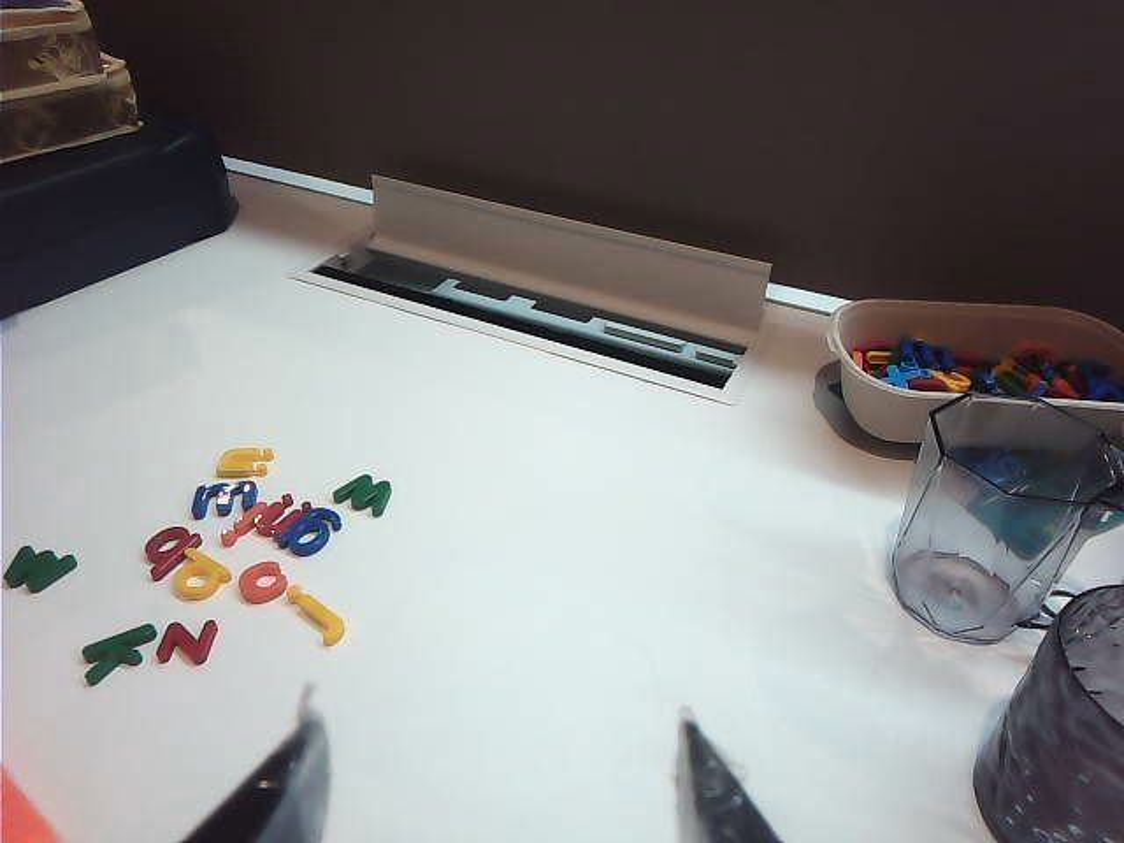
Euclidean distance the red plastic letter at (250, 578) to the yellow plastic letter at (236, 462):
100 mm
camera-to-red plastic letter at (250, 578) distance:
415 mm
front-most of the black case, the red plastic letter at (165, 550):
The red plastic letter
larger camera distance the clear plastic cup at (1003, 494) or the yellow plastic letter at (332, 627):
The yellow plastic letter
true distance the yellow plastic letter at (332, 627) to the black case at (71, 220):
448 mm
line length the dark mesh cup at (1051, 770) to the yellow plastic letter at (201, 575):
391 mm
